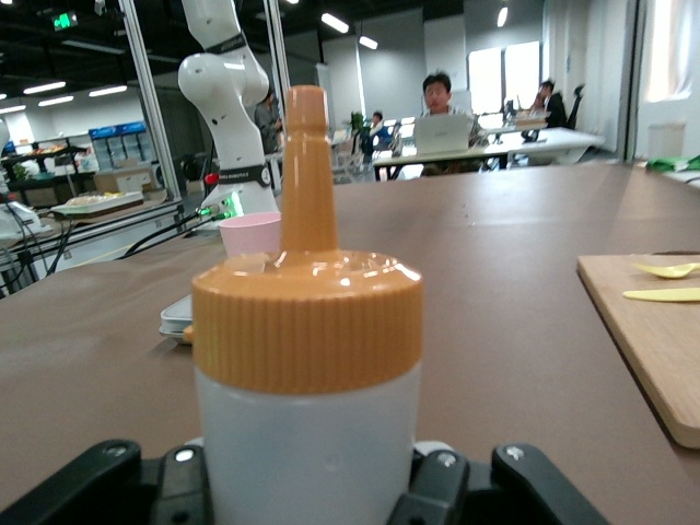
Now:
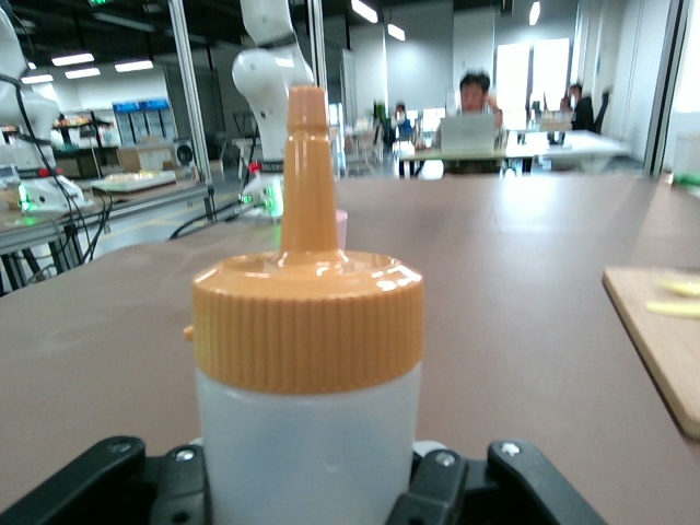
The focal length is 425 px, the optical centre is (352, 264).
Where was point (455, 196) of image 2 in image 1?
[426, 194]
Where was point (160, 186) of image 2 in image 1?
[125, 206]
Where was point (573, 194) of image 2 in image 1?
[547, 184]
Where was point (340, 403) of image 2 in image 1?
moved
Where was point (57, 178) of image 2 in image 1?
[9, 204]
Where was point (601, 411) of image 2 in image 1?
[574, 421]
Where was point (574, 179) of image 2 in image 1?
[548, 170]
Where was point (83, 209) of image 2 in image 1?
[39, 235]
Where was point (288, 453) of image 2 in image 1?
moved
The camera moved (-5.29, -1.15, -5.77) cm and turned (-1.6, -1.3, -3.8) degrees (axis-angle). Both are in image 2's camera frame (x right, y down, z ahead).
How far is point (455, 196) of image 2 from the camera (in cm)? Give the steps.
In image 1: (426, 194)
Lens distortion: small
Without the rotation = (426, 194) rotated by (1.6, 1.3, 3.8) degrees = (441, 187)
Disparity in x = 441 - 455 = -14 px
Pixels from centre = 441 - 352 = 89 px
Depth = (focal length * move right - pixels from centre * move ahead) / disparity = (425 * (-5.29) - 89 * (-5.77)) / (-14) = (-2248.25 - (-513.53)) / (-14) = -1734.72 / (-14) = 123.9 cm
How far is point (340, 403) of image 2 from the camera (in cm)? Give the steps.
In image 1: it moved, so can't triangulate
Depth ~ 8.3 cm
